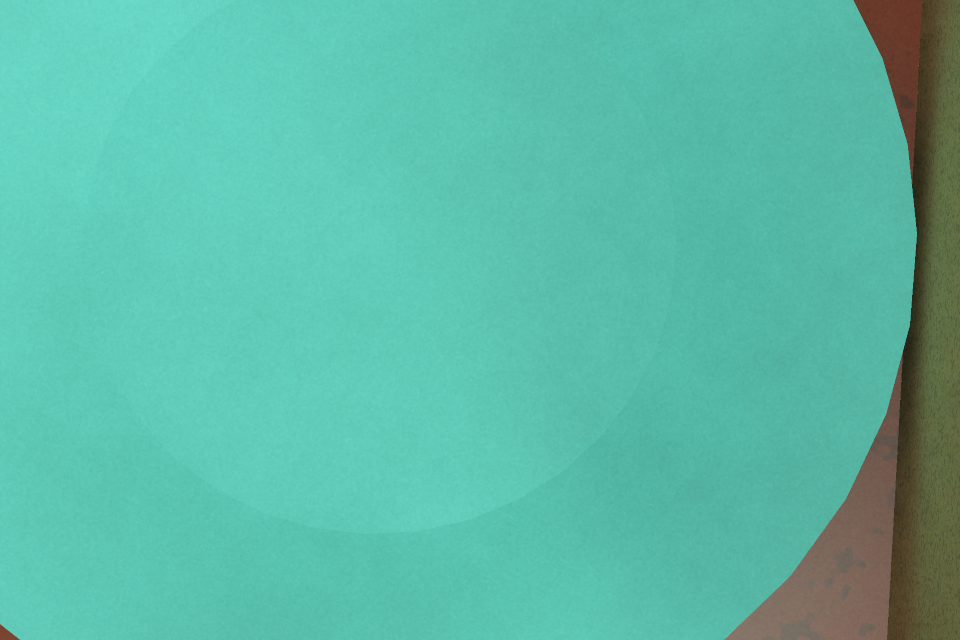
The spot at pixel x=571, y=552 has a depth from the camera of 40.4 cm.
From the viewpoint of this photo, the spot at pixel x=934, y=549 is 37.3 cm away.
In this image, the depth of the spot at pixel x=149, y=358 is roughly 41.8 cm.
